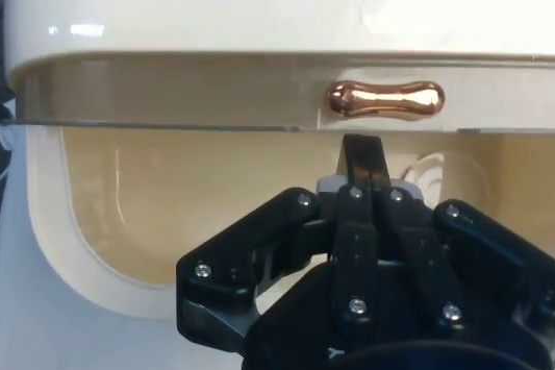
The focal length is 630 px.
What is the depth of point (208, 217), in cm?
50.9
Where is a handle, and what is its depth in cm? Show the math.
Location: (384, 99)
Edges: (326, 99), (444, 100)
Apparent span = √((444 - 326)² + (100 - 99)²) = 118 px
Real span ≈ 4.5 cm
Depth = focal length · real span / apparent span = 630 · 4.5 / 118 = 24.0 cm
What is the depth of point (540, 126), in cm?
25.2
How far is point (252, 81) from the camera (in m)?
0.241
